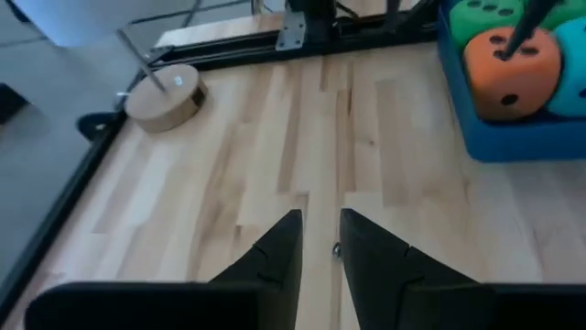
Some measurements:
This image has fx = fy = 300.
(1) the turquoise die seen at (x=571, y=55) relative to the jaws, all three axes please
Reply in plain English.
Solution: Head 272 millimetres to the right, 61 millimetres up and 227 millimetres forward.
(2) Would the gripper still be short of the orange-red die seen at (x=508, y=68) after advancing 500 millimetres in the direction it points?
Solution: no
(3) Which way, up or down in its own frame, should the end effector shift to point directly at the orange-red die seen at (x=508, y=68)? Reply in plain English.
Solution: To aim directly at the orange-red die seen at (x=508, y=68), the end effector must shift, in its own frame, up.
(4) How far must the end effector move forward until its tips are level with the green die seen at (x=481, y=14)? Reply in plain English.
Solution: 312 millimetres.
